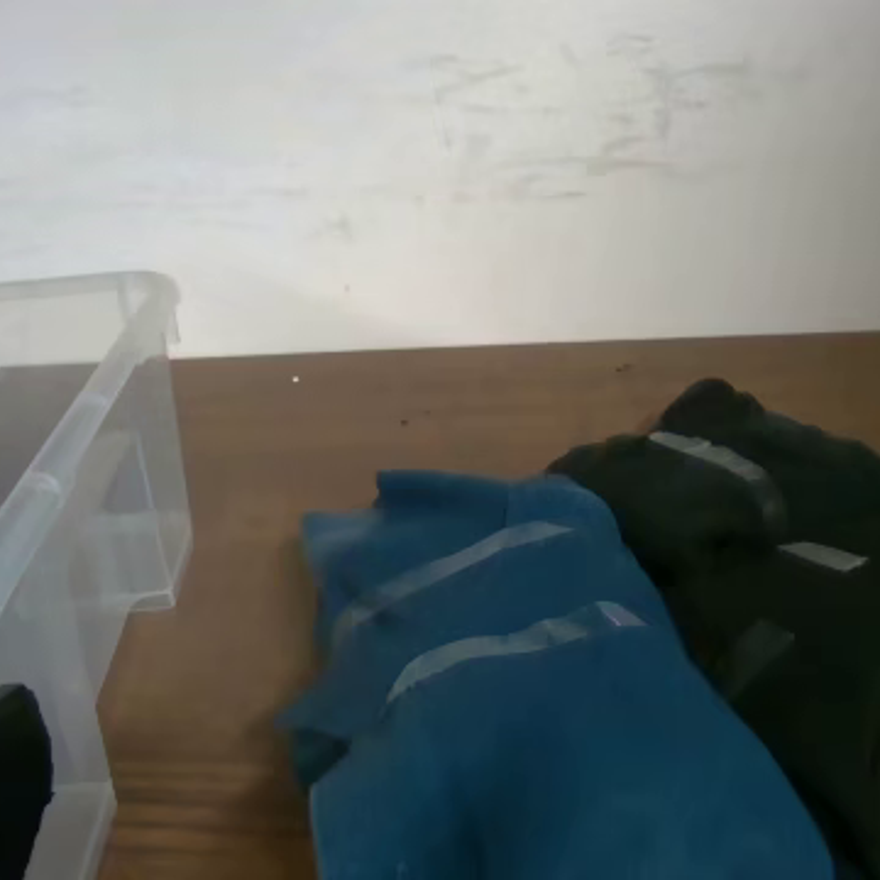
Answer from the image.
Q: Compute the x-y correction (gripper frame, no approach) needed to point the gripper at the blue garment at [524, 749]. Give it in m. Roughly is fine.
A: right 0.03 metres / down 0.08 metres
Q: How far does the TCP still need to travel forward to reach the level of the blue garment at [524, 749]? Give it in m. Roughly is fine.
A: around 0.08 metres
